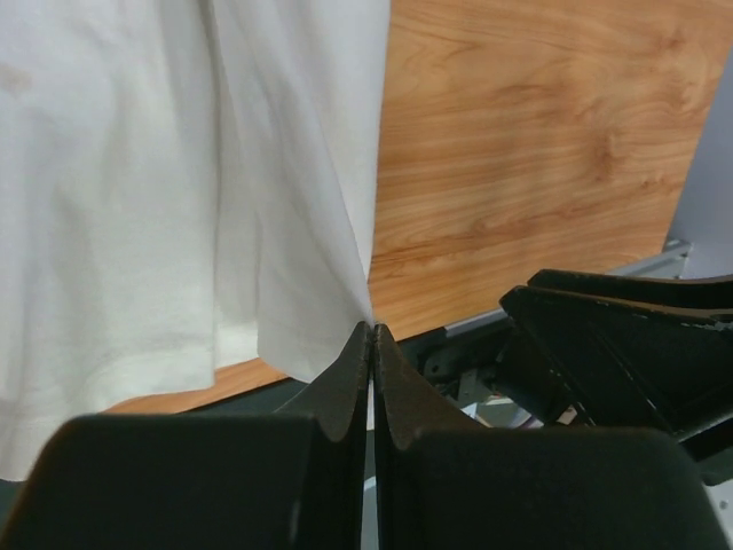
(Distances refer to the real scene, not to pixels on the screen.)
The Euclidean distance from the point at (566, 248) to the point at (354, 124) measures 24.0 cm.
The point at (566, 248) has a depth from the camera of 38.4 cm.
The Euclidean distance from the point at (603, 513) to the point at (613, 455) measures 0.4 cm.
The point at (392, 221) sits 27.0 cm from the camera.
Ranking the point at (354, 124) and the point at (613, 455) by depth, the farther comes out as the point at (354, 124).
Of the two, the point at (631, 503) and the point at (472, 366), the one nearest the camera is the point at (631, 503).
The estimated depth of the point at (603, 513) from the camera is 2.9 cm.
